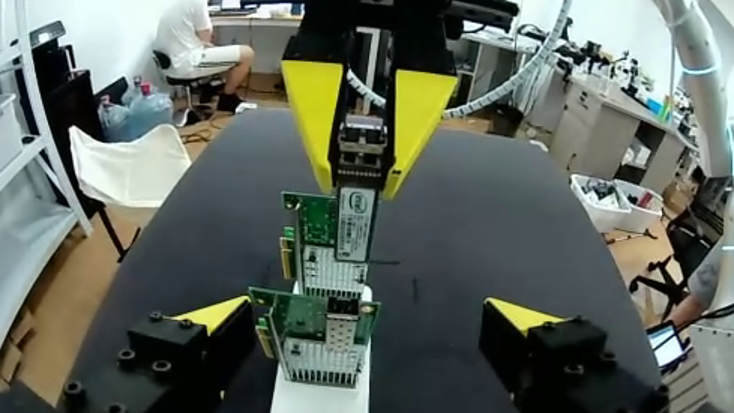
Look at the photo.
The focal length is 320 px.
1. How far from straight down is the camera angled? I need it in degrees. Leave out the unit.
49
